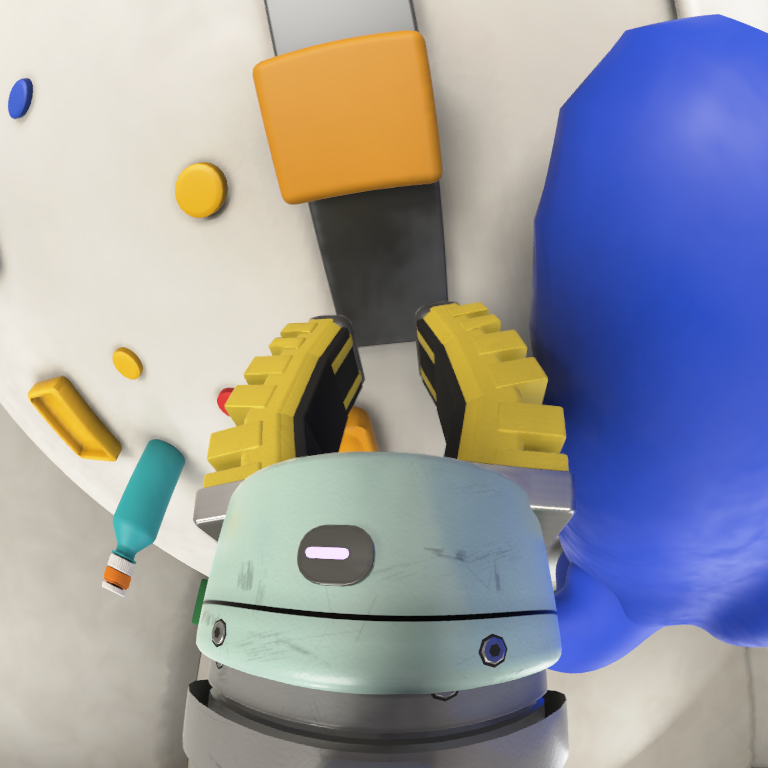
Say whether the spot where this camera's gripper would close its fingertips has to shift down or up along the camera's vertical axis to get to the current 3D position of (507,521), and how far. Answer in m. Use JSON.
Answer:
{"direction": "down", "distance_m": 0.029}

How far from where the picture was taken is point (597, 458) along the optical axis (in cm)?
9.3

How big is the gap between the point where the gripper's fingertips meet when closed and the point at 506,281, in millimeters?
83

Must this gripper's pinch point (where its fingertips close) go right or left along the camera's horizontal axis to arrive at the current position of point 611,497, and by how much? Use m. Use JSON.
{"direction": "right", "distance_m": 0.087}

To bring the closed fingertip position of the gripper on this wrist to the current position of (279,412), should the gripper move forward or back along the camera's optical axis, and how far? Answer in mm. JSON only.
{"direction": "back", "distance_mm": 36}

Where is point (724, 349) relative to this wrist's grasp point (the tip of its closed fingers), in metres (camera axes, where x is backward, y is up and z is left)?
(0.074, -0.001, -0.073)

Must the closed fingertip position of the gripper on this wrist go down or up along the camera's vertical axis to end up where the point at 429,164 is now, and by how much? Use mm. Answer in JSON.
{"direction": "up", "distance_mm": 54}

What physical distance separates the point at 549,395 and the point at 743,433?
6.5cm

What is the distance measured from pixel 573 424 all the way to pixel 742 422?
0.183 feet

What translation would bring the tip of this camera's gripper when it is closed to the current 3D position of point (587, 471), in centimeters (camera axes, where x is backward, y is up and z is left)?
(1.5, -4.1, -7.4)

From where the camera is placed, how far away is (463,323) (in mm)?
98

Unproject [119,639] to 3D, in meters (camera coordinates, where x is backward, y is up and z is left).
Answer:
(-1.091, -1.557, 1.611)

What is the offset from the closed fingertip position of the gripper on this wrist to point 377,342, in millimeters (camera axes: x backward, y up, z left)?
(-53, 13, 5)

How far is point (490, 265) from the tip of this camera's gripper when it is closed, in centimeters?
7.8

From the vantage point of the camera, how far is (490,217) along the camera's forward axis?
132 mm

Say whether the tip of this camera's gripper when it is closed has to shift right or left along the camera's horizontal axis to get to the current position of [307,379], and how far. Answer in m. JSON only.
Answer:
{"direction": "left", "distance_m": 0.023}

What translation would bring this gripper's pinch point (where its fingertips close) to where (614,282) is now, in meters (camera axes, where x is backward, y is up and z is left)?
(0.062, 0.013, -0.048)

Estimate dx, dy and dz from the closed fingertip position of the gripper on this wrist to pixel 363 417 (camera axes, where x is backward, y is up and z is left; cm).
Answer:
(-9.1, -3.0, 1.4)

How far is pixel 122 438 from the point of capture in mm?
267

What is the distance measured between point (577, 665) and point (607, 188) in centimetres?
41.8
